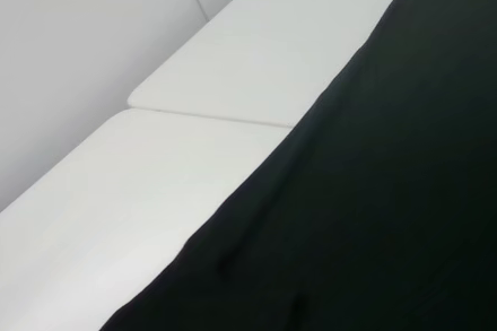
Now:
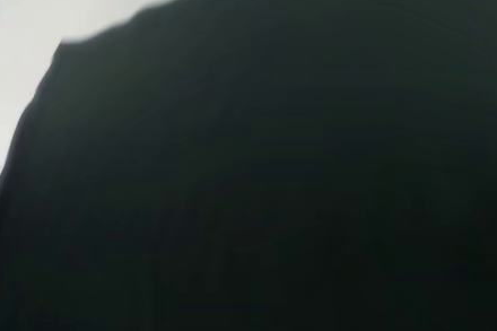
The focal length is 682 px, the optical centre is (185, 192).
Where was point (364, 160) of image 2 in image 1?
out of view
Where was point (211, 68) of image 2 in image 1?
out of view
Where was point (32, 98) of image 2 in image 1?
[354, 55]
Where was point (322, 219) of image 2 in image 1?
out of view
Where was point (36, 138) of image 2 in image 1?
[358, 106]
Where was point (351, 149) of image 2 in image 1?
out of view
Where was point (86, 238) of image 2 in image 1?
[437, 264]
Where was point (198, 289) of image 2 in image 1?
out of view
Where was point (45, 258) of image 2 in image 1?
[368, 267]
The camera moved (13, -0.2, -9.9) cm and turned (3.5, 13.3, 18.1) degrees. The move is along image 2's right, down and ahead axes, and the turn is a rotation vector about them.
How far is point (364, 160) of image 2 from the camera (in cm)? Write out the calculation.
Same point in image 1: out of view, so can't triangulate
Depth by eye ≈ 38.3 cm
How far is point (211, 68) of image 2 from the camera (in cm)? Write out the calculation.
Same point in image 1: out of view, so can't triangulate
Depth by eye ≈ 54.3 cm
